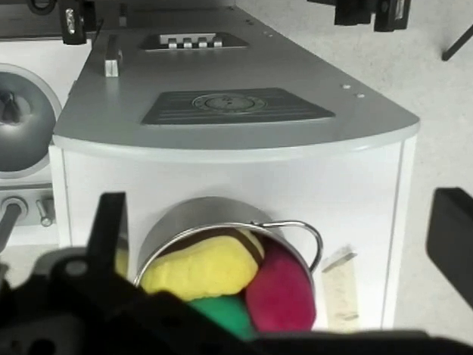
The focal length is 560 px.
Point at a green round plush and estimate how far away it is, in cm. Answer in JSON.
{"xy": [223, 305], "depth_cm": 36.0}
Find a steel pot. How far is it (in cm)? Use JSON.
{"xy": [213, 212], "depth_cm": 37.5}
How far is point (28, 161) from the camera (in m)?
0.778
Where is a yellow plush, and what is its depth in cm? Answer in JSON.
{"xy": [206, 267], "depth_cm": 34.9}
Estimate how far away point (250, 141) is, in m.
0.344
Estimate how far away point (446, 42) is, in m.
1.170
